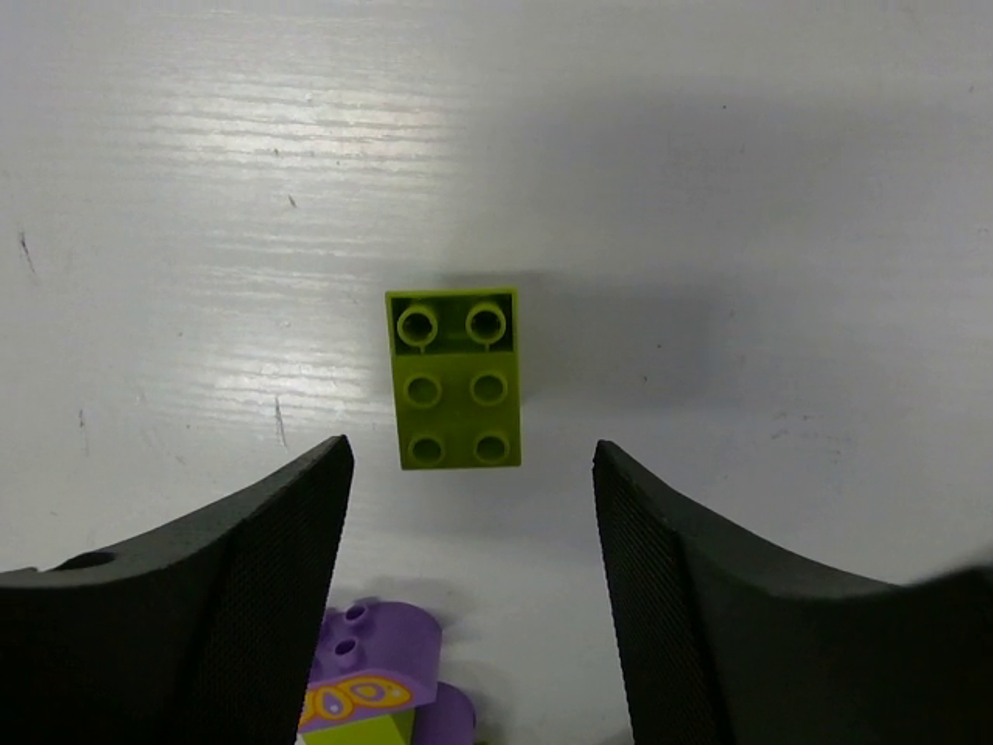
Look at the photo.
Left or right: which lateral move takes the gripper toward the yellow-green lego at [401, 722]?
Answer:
left
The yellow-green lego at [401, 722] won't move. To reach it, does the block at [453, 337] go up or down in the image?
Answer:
down
